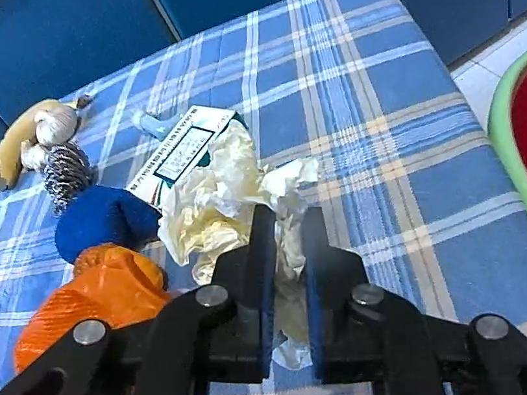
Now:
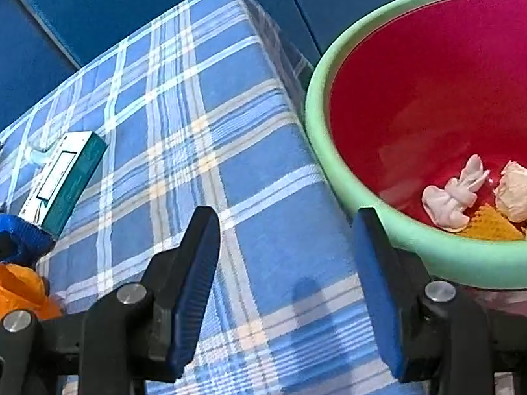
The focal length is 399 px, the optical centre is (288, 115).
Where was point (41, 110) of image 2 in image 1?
[146, 70]
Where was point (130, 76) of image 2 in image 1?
[270, 55]
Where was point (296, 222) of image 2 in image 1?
[506, 249]
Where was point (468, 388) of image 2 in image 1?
on the gripper
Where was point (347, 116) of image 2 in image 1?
hidden
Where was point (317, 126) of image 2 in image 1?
[514, 151]
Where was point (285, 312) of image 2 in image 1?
hidden
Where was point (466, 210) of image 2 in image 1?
out of view
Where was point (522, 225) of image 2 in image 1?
out of view
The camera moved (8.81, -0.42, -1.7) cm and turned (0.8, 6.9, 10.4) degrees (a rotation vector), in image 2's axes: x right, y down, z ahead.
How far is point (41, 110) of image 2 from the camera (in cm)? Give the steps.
Same point in image 1: (146, 70)
Lens distortion: too large to triangulate
Depth: about 43.5 cm
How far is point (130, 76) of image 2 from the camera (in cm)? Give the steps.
Same point in image 1: (270, 55)
Lens distortion: too large to triangulate
Depth: about 37.4 cm
